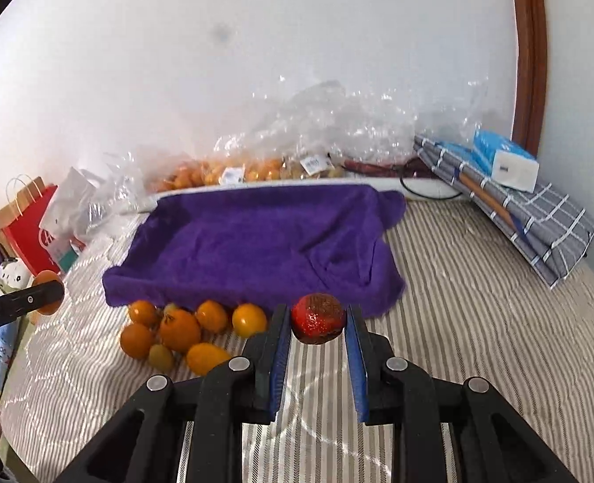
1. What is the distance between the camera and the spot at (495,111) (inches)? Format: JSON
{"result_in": 17.2}
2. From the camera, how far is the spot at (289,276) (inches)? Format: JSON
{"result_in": 11.9}
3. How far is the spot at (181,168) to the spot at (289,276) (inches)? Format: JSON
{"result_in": 15.2}
